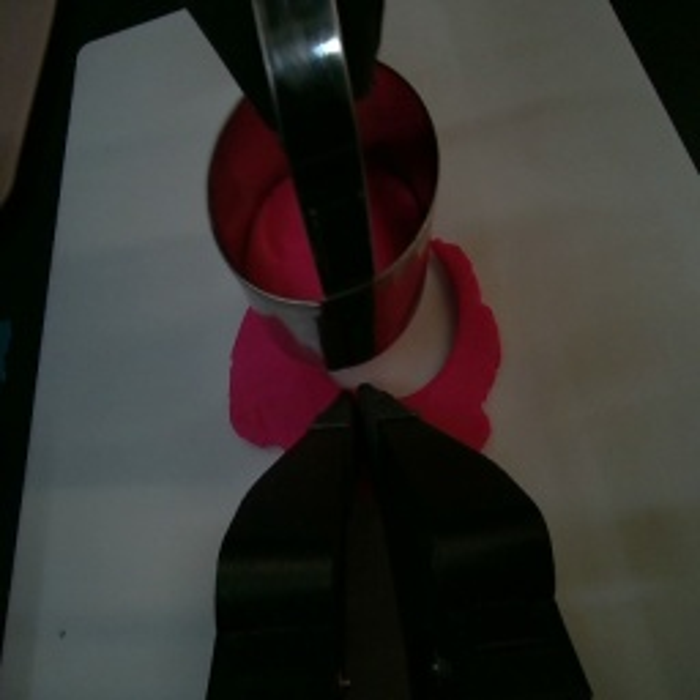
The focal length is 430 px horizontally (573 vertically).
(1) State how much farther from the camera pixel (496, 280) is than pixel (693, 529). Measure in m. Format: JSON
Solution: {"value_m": 0.030}
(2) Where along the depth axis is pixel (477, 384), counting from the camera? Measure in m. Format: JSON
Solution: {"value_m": 0.136}
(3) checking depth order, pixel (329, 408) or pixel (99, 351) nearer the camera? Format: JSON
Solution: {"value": "pixel (329, 408)"}
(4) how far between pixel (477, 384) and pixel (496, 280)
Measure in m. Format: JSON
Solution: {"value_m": 0.031}
